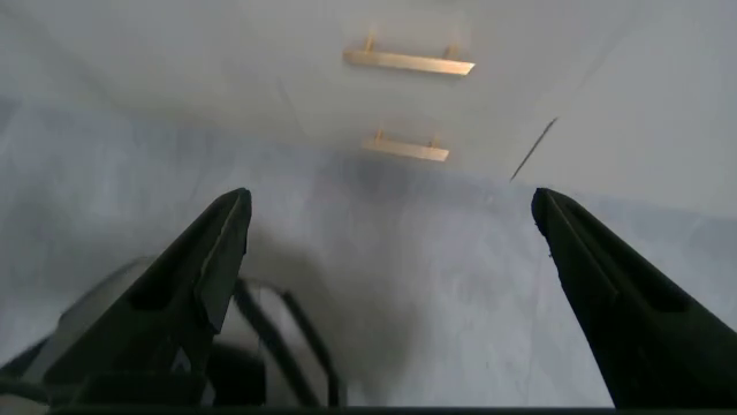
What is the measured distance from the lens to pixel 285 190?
89.1 cm

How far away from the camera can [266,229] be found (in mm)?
868

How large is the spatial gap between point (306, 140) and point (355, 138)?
11.2 centimetres

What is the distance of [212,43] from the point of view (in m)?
0.513

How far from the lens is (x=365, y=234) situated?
84.2 centimetres

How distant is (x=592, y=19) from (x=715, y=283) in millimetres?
710

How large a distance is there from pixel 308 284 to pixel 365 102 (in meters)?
0.437

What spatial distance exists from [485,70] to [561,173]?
11.23 inches

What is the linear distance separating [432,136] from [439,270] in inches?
12.48

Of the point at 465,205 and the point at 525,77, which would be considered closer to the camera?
the point at 525,77

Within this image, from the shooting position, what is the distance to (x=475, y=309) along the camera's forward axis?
77.9 cm

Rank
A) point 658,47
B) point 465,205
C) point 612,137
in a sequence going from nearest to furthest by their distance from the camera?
1. point 658,47
2. point 612,137
3. point 465,205

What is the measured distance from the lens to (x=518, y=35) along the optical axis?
38.2 cm

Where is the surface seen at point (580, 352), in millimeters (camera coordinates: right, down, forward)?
(416, 282, 737)

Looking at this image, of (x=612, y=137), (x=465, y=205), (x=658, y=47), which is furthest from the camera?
(x=465, y=205)

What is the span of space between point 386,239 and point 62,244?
0.785 metres

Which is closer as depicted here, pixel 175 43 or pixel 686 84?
pixel 686 84

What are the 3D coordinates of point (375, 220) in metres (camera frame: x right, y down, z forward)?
(0.018, 0.029, 0.847)

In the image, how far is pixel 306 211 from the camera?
34.28 inches

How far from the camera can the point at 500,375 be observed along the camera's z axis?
0.742 meters

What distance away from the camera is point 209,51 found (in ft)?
1.747

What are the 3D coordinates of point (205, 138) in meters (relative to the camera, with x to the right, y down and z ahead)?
(-0.413, -0.175, 0.958)

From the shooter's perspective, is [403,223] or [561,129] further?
[403,223]
